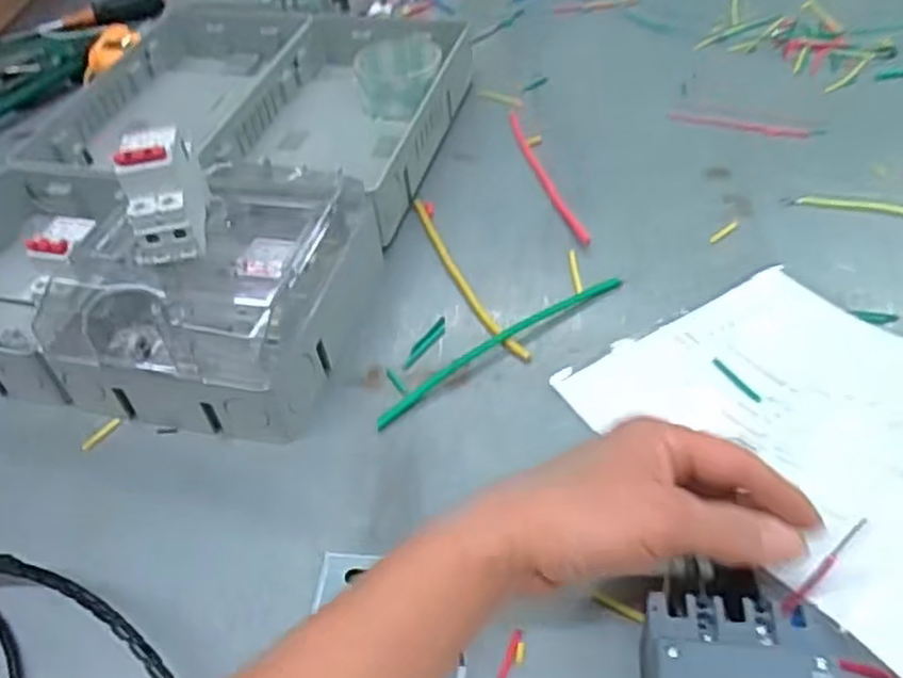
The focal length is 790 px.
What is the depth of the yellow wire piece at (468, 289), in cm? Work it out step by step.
Endpoints: (414, 201), (527, 362)
Real size ≈ 15.8 cm
Size in pixels = √((527 − 414)² + (362 − 201)²) = 197 px
Depth = focal length × real size / size in pixels = 790 × 15.8 / 197 = 63.4 cm
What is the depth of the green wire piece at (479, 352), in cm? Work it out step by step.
Endpoints: (376, 422), (614, 278)
Real size ≈ 20.1 cm
Size in pixels = √((614 − 376)² + (422 − 278)²) = 278 px
Depth = focal length × real size / size in pixels = 790 × 20.1 / 278 = 57.1 cm
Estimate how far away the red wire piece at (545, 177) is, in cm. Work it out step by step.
Endpoints: (508, 116), (586, 246)
Real size ≈ 13.7 cm
Size in pixels = √((586 − 508)² + (246 − 116)²) = 152 px
Depth = focal length × real size / size in pixels = 790 × 13.7 / 152 = 71.2 cm
